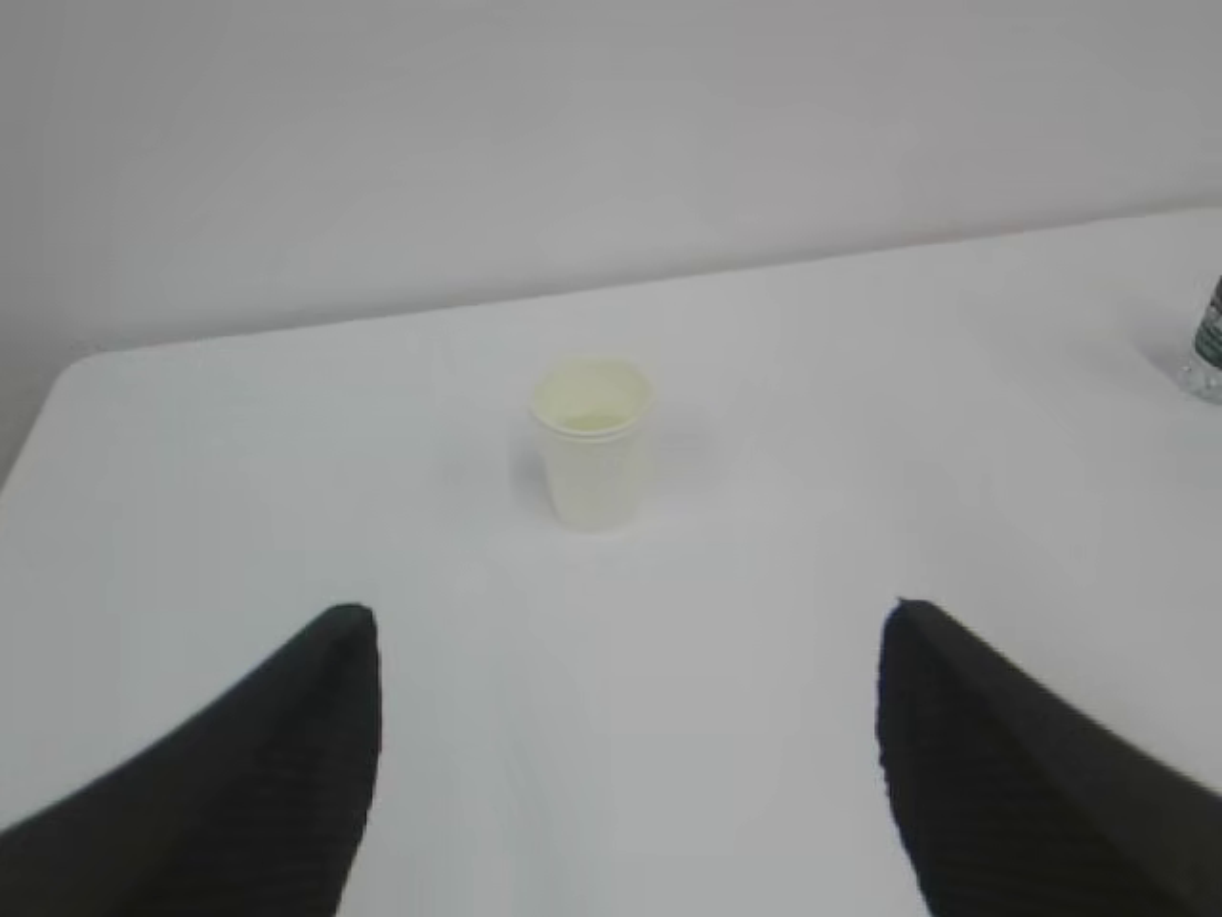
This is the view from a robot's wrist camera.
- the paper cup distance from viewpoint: 54.6cm
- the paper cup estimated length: 10.1cm
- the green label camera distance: 61.8cm
